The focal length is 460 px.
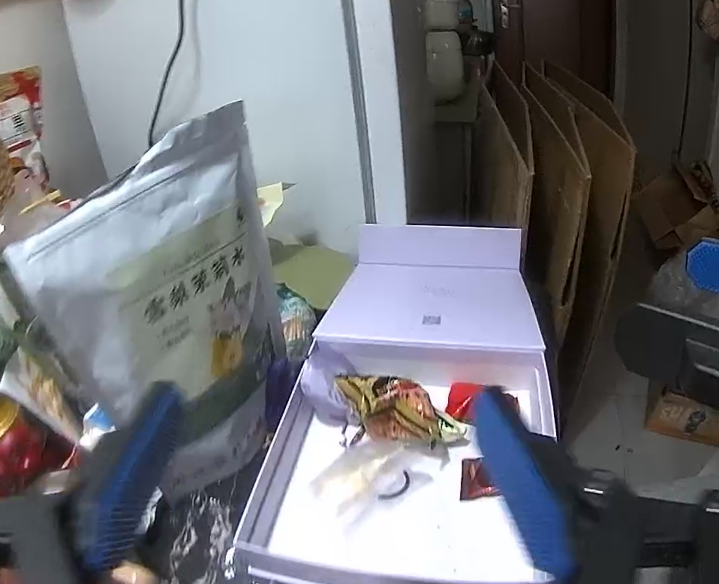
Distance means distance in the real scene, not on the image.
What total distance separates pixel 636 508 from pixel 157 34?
0.672 meters

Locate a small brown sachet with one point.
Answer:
(480, 480)

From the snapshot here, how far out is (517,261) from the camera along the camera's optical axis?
1.936ft

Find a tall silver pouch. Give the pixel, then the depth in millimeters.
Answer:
(168, 275), 282 millimeters

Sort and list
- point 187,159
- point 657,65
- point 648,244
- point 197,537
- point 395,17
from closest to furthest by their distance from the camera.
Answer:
1. point 187,159
2. point 197,537
3. point 395,17
4. point 648,244
5. point 657,65

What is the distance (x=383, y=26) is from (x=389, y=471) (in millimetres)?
454

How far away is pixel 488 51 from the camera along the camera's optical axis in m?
1.916

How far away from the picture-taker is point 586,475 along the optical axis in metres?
0.097

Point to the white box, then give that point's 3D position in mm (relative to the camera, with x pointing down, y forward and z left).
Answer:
(540, 395), at (93, 382, -162)

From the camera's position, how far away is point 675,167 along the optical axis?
1.479 m

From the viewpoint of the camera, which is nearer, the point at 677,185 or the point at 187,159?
the point at 187,159

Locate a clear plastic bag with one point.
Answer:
(370, 474)

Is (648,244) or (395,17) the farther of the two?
(648,244)

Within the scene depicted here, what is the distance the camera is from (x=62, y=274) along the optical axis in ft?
0.731

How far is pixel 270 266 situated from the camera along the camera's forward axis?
382mm

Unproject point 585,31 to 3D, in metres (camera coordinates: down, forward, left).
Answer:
(-1.776, 2.576, -1.632)

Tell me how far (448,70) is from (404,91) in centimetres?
72.0

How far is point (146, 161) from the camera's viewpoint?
258mm

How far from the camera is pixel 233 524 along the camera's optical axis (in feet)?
1.124

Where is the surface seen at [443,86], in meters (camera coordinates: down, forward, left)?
(-0.555, 1.158, -0.237)

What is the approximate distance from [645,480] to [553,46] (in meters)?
2.884

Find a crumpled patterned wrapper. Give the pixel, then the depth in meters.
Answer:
(389, 407), 0.361 meters
